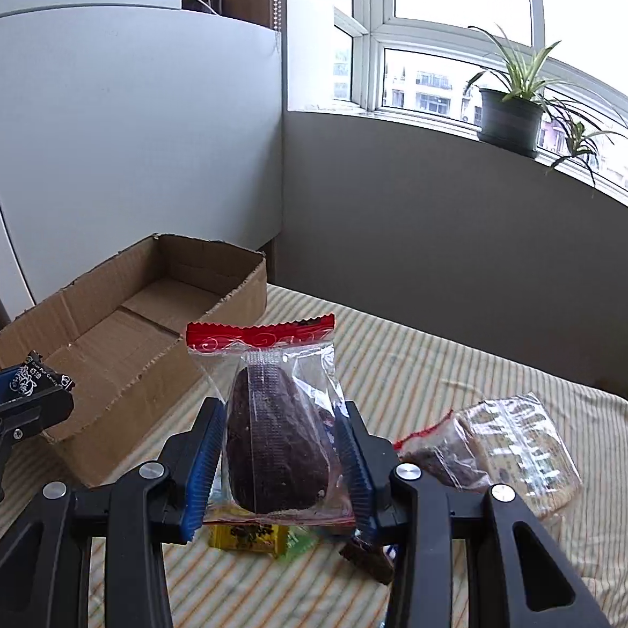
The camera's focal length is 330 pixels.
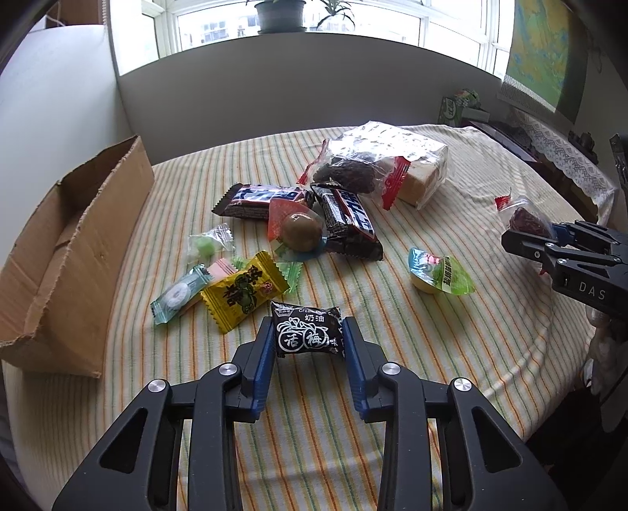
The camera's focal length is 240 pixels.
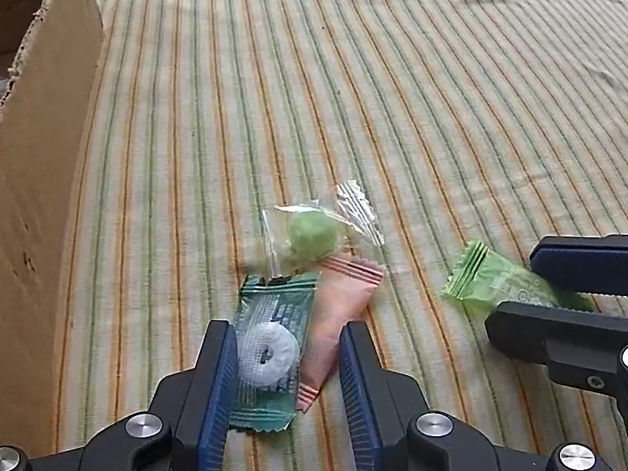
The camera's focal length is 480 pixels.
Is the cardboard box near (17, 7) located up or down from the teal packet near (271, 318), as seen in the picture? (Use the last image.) up
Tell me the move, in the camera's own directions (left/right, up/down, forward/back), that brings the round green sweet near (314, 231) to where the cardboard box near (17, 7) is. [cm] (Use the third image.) 15.2 centimetres to the left, 11.5 centimetres up, 6.4 centimetres forward
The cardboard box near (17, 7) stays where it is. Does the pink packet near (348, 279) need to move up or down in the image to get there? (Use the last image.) up
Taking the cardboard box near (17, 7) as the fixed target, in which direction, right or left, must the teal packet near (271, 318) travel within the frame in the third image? left
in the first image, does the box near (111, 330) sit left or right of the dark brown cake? left
